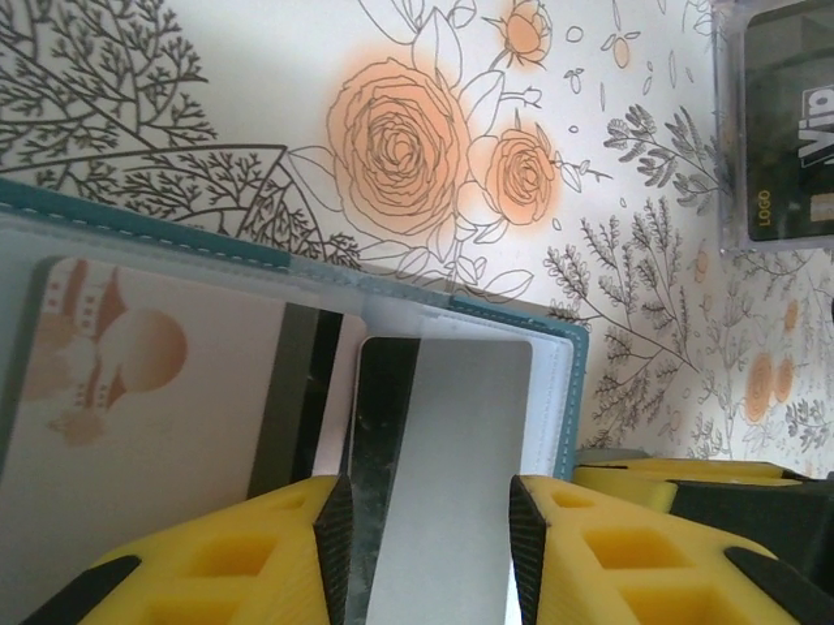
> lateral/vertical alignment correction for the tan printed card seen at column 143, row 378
Left 4.7 centimeters; up 2.6 centimeters.
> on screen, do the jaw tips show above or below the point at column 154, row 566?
Above.
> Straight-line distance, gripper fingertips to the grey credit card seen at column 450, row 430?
3.5 centimeters.
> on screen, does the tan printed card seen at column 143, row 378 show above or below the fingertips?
Above.
